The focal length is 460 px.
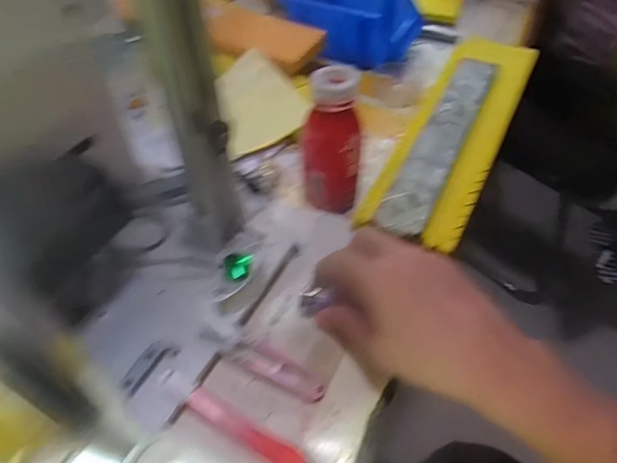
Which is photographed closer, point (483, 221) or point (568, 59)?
point (568, 59)

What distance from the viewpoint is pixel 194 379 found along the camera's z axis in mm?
334

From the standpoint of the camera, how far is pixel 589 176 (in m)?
0.95

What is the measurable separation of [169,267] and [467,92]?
13.81 inches

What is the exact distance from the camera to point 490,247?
1.30 metres

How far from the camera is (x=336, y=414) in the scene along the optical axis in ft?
1.11

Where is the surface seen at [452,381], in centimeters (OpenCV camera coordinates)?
(8.8, 9.2, 28.3)

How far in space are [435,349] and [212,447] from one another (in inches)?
6.41

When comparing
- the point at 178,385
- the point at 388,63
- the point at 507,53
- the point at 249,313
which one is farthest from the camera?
the point at 388,63

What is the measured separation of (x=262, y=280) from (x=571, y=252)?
3.573ft

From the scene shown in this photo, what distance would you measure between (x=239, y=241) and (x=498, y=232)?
105.3 cm

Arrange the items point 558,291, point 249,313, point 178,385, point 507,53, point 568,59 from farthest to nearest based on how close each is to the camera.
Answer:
point 558,291 > point 568,59 > point 507,53 > point 249,313 > point 178,385

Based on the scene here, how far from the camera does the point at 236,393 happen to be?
0.34 meters

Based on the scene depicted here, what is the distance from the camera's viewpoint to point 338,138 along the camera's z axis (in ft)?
1.35

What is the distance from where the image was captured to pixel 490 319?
29.5 cm

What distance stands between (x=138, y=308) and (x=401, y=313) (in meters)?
0.21

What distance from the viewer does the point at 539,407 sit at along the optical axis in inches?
10.79

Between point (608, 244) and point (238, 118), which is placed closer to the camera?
point (238, 118)

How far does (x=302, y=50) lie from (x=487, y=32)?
336 mm

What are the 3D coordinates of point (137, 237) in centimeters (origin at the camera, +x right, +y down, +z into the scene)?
(-15.6, 0.6, 42.3)

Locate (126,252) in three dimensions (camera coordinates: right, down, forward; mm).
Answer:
(-161, 18, 411)

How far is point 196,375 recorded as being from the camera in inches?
13.24

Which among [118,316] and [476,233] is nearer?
[118,316]
